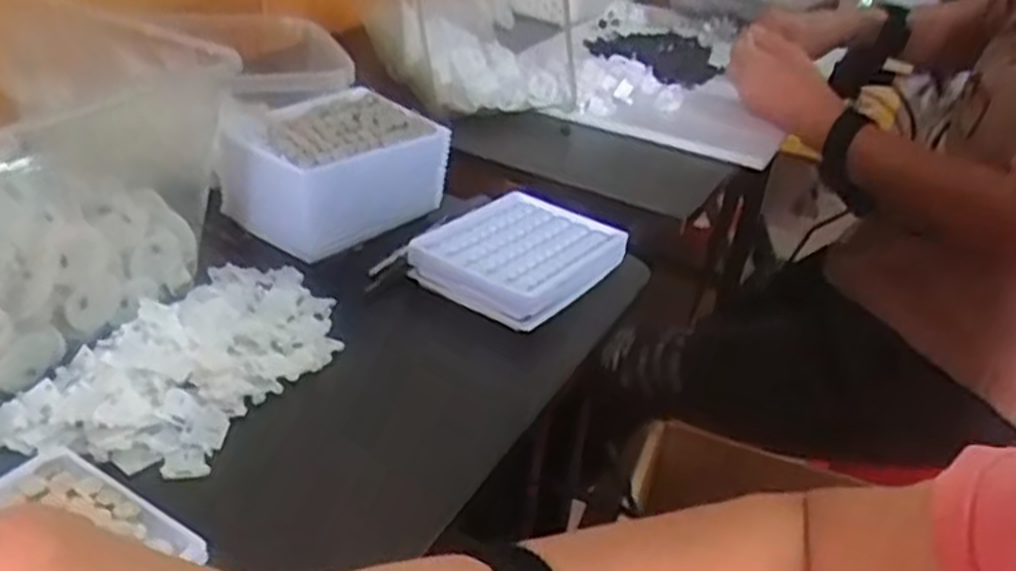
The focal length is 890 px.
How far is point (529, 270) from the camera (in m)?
0.60
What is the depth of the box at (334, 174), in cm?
62.7
